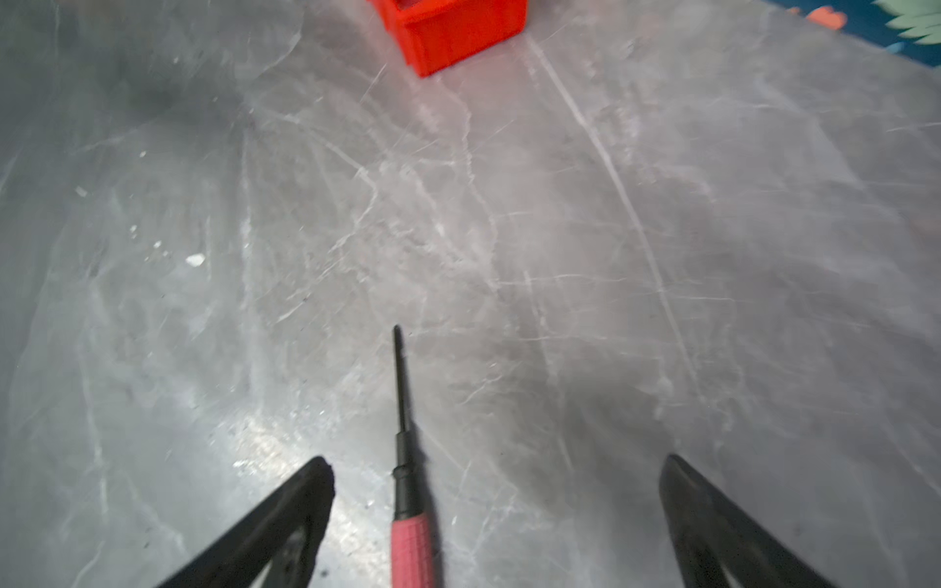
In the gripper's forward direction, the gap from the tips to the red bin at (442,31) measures 27 centimetres.
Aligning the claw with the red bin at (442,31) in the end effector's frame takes 3 centimetres left and 14 centimetres up.
